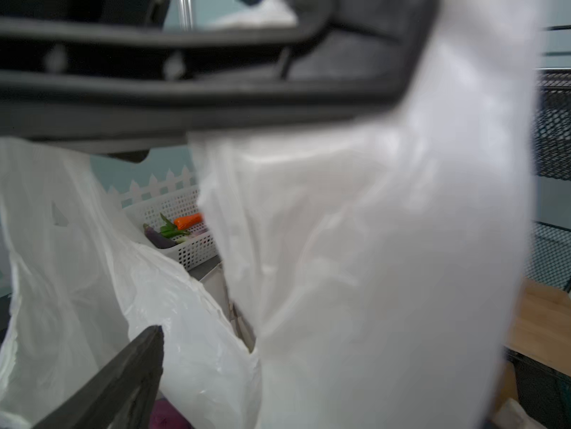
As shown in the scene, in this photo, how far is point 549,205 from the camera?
0.416m

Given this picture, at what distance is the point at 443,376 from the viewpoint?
0.142 ft

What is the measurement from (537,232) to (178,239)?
0.751 meters

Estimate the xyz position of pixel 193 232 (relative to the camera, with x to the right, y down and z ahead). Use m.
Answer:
(-0.285, 0.051, 0.716)

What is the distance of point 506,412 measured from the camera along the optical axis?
189 mm

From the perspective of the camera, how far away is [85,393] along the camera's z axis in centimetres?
6.0

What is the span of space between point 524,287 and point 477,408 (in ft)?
1.498

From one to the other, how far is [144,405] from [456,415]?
9.0 cm

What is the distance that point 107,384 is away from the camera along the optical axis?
63 mm

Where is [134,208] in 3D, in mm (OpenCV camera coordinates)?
(-419, -16, 630)

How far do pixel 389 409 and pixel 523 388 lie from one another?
0.553 m

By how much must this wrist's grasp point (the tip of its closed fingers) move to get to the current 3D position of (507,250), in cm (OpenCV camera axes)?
(4.0, -4.2, -5.9)

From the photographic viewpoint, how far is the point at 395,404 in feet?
0.156

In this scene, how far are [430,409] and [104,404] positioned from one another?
0.077 meters

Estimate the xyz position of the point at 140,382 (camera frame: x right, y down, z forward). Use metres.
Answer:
(-0.049, 0.053, 0.079)

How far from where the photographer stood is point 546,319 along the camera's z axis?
1.087ft

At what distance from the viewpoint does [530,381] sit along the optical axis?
16.80 inches

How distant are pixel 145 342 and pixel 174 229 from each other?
26.13 inches

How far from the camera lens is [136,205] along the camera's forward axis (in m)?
0.634
